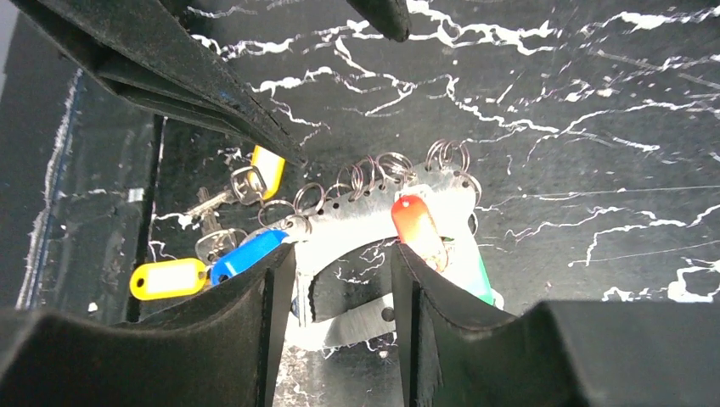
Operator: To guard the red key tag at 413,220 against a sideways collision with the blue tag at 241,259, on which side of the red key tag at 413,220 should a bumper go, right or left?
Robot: left
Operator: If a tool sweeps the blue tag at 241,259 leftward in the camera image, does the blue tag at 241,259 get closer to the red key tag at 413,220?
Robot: no
